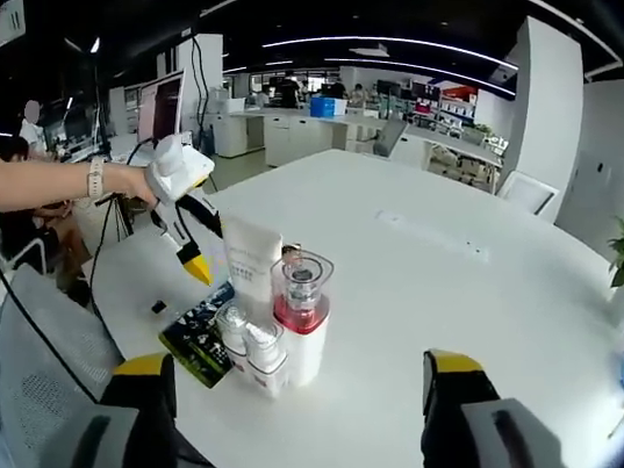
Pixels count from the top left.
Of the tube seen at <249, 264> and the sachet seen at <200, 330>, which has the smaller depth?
tube
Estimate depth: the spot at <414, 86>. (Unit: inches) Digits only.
150.0
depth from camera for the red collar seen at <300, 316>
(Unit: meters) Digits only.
0.171
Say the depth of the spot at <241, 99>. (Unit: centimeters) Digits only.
316.6
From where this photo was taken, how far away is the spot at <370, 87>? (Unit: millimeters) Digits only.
4949
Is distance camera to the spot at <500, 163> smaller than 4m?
yep
